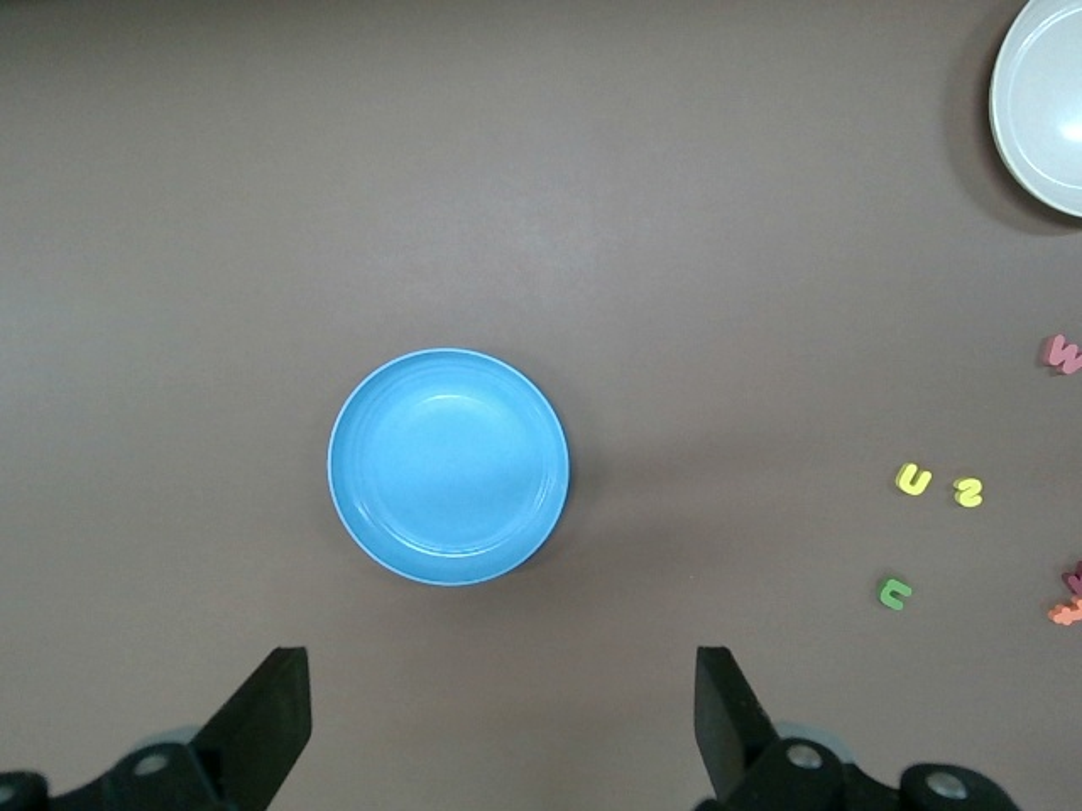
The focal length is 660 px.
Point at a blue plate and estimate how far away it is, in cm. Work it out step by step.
Pixel: (448, 465)
Edges: (328, 466), (568, 466)
Size in the image = 568 - 328 = 240 px
Real size ≈ 19.7 cm
Depth = focal length * real size / size in the image = 660 * 19.7 / 240 = 54.2 cm
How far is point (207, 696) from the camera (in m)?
0.583
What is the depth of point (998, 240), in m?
0.534
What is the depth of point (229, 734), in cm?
11.4
